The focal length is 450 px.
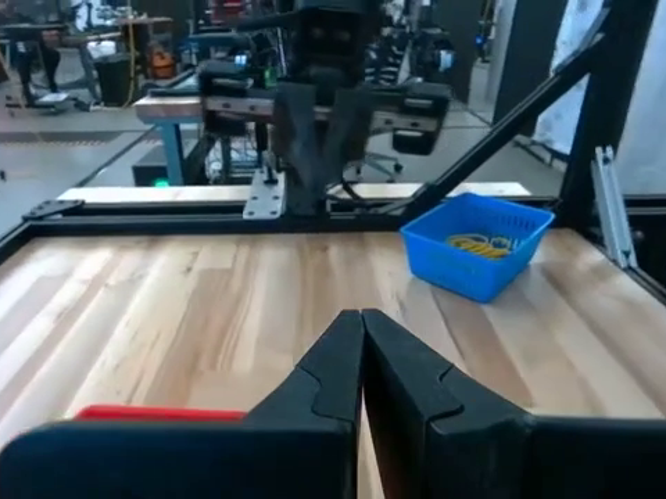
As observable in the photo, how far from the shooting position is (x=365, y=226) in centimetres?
60.1

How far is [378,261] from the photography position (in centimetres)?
53.1

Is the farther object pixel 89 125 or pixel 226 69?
pixel 89 125

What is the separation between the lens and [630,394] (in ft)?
1.141

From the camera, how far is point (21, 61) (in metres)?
4.529

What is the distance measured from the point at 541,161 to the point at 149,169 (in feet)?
9.825

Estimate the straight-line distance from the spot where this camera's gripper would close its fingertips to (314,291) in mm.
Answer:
369

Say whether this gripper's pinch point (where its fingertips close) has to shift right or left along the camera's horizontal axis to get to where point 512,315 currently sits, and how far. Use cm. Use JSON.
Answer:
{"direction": "right", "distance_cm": 16.7}

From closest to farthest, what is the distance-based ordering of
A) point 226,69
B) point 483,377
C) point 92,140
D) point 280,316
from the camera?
1. point 226,69
2. point 483,377
3. point 280,316
4. point 92,140

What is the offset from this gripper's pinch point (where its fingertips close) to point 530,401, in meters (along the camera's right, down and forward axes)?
(0.142, 0.095, 0.232)

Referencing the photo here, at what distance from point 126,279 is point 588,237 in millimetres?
572

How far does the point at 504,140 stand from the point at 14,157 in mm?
4349

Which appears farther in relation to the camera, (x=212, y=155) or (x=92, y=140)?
(x=92, y=140)

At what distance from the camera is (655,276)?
636 millimetres

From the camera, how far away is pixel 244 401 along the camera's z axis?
34.0 cm

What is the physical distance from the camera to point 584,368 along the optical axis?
374mm

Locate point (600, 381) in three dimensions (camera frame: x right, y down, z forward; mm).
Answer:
(213, 106, 360)

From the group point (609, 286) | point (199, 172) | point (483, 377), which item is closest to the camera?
point (483, 377)

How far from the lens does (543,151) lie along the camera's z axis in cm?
365.1

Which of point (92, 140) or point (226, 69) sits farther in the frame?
point (92, 140)

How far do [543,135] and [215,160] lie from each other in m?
2.665

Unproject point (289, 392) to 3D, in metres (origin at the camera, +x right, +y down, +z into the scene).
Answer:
(-0.006, 0.021, 0.065)

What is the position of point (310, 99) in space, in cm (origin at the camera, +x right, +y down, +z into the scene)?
(-1.6, -10.3, 30.6)

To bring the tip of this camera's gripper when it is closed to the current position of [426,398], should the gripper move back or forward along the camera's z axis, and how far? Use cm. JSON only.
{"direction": "back", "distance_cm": 4.6}

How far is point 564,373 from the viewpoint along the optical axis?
1.206 feet

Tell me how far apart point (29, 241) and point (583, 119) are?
71.6cm

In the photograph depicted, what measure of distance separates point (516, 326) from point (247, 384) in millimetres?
252
